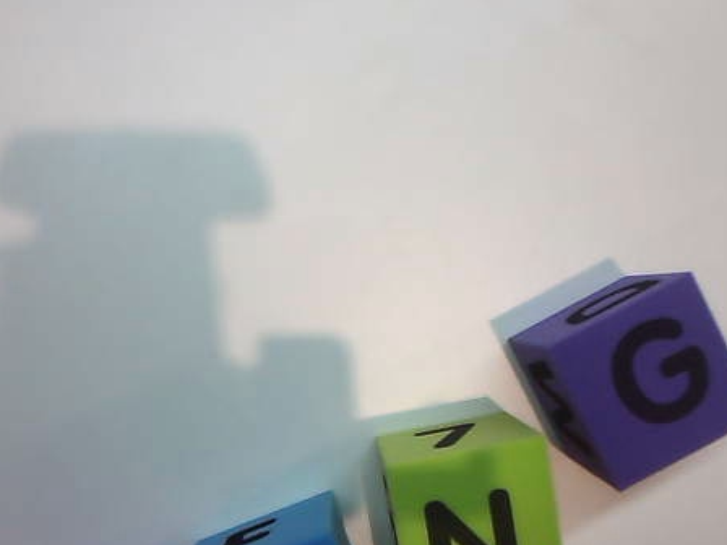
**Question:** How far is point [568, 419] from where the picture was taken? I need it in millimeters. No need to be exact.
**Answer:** Point [568, 419] appears at a camera distance of 235 mm.

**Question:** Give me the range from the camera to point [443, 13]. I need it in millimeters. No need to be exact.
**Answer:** The camera is separated from point [443, 13] by 270 mm.

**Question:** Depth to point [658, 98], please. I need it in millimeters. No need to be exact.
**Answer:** The camera's distance to point [658, 98] comes out to 273 mm.

